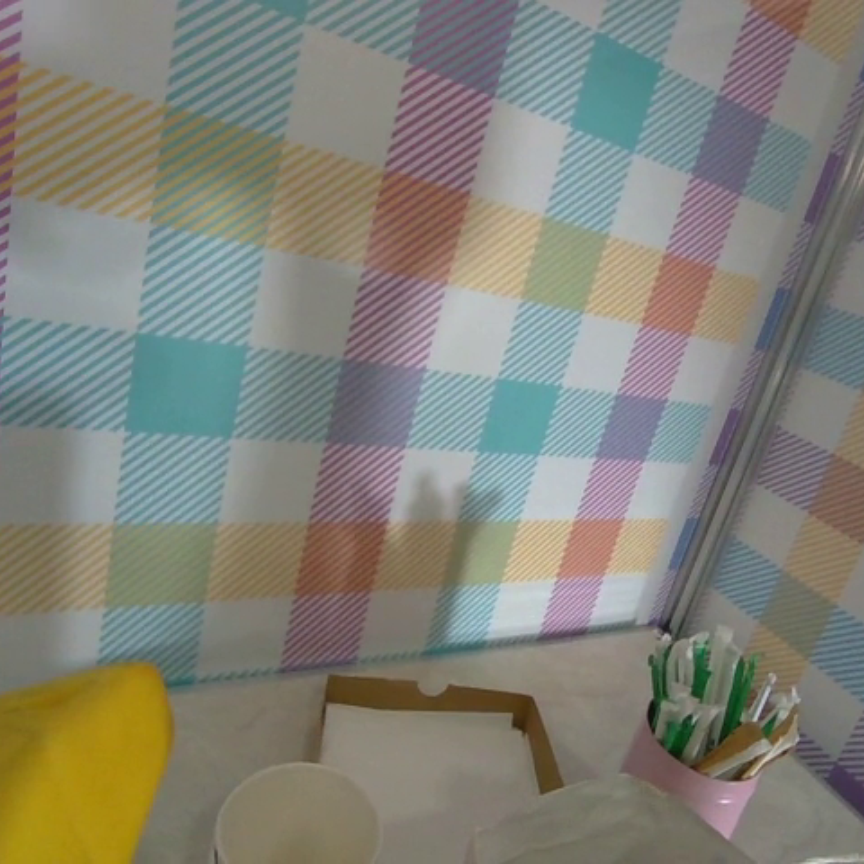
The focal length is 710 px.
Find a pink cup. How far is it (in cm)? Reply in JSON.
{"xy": [717, 800], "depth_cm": 54.6}
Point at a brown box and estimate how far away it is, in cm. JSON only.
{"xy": [386, 693], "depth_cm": 68.2}
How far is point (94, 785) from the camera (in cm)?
7.8
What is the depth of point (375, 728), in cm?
64.6
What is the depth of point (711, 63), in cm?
75.5
